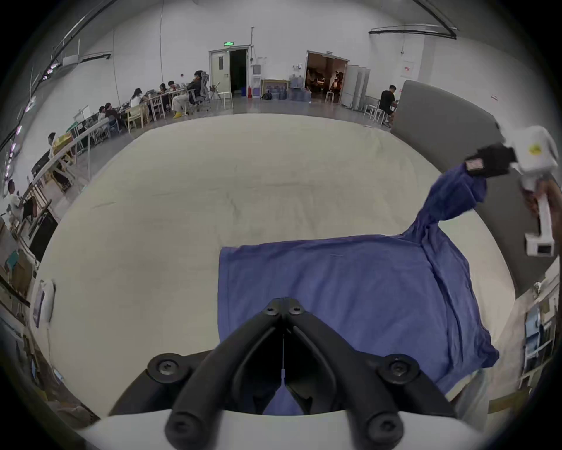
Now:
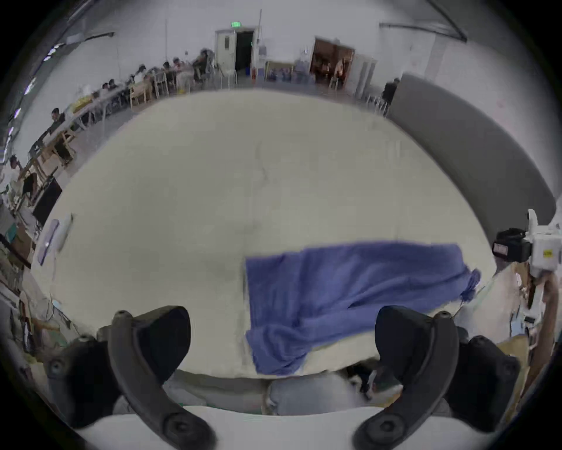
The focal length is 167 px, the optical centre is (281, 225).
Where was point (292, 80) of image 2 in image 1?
[288, 97]
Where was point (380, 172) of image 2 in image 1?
[398, 221]
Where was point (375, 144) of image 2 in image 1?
[387, 174]
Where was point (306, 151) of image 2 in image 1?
[300, 207]
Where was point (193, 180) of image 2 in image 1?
[152, 270]
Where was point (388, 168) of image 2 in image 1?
[406, 210]
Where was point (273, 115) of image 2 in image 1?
[260, 149]
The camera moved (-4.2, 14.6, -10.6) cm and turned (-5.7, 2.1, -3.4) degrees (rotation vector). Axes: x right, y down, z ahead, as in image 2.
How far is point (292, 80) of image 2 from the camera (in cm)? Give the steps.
Match in image 1: (288, 97)
Lens distortion: too large to triangulate
Depth by eye ≈ 430.7 cm
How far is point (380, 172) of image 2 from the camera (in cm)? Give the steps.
Match in image 1: (398, 221)
Lens distortion: too large to triangulate
Depth by eye ≈ 46.5 cm
